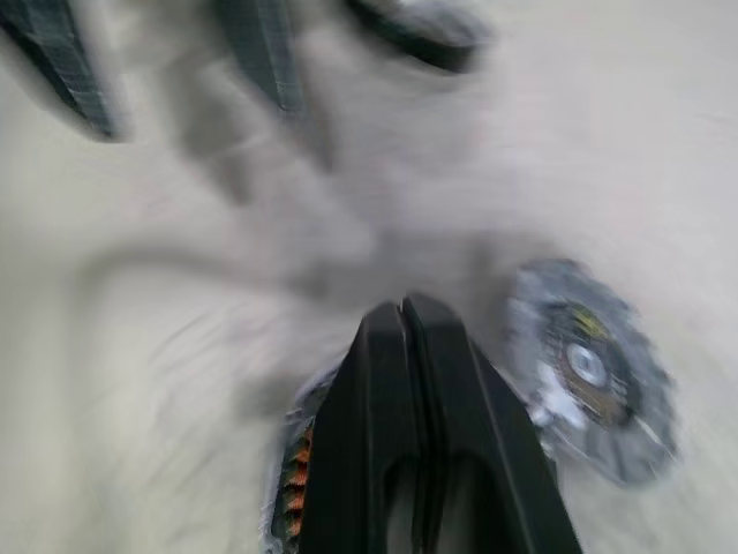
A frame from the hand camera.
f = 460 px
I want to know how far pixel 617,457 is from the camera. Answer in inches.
6.2
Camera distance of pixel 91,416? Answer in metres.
0.138
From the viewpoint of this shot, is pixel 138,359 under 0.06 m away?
no
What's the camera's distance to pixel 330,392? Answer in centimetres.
7.1
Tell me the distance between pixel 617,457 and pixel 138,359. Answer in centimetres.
16.6
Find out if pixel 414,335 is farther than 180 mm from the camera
no
